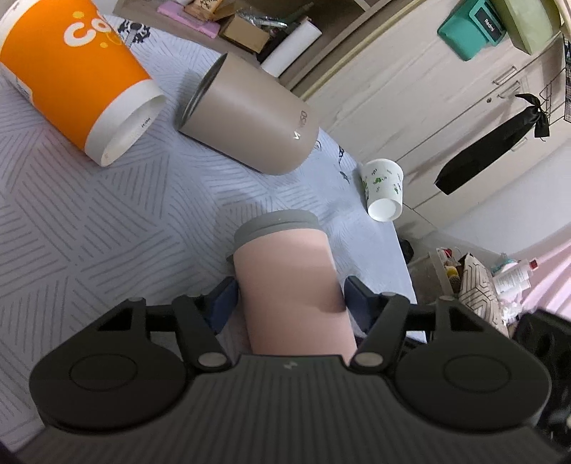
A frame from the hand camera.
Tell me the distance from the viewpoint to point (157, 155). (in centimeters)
17.0 centimeters.

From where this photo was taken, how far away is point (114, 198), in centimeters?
13.5 centimeters.

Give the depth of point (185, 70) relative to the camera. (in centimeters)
22.7 centimeters.

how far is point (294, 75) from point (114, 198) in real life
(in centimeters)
58.3 centimeters.

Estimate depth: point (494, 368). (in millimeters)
44 millimeters.

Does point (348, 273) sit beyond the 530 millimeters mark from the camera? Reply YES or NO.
NO.

